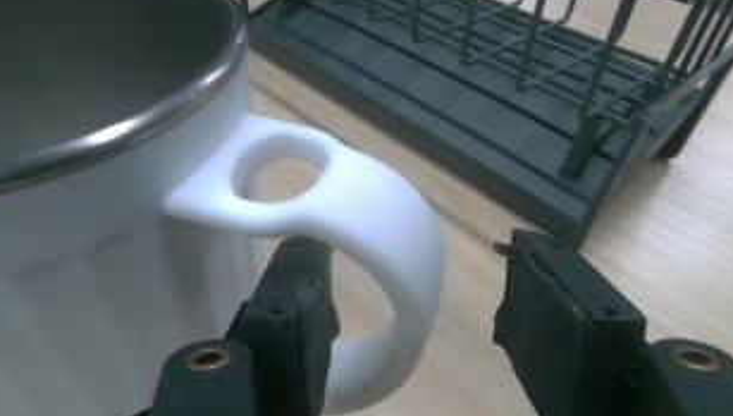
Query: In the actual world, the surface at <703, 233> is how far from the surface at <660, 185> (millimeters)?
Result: 31 millimeters
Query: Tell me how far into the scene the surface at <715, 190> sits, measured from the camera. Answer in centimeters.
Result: 24.0 centimeters
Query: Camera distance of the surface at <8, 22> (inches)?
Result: 4.8 inches
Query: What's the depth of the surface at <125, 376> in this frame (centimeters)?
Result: 8.1 centimeters
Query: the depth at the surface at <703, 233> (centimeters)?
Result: 21.7 centimeters
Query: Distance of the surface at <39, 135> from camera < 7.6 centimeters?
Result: No
